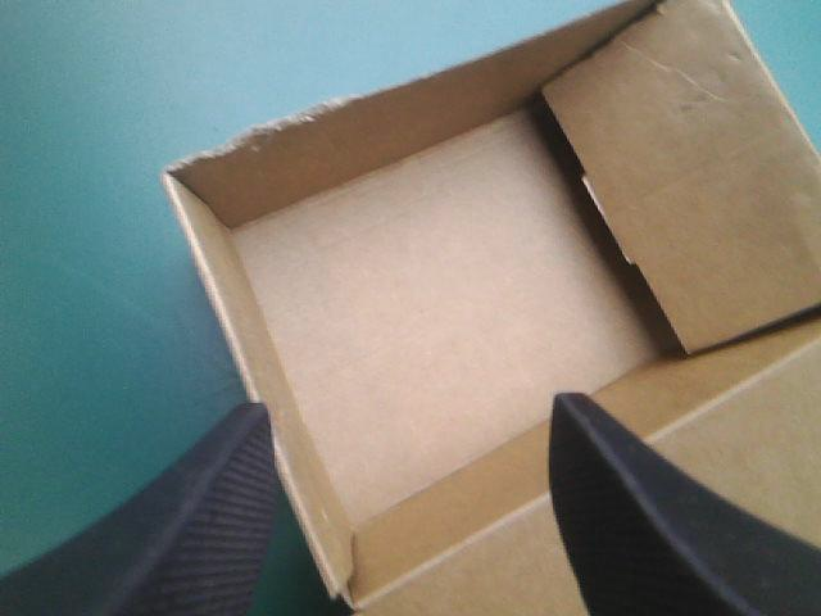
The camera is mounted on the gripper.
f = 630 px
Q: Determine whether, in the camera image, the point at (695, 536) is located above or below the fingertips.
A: Below
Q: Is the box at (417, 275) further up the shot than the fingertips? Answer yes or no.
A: Yes
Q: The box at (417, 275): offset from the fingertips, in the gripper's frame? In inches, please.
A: right 0.3, down 2.2, forward 9.4
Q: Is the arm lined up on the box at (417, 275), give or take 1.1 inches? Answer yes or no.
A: No
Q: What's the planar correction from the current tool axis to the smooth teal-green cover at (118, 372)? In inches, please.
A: left 5.8, down 3.5
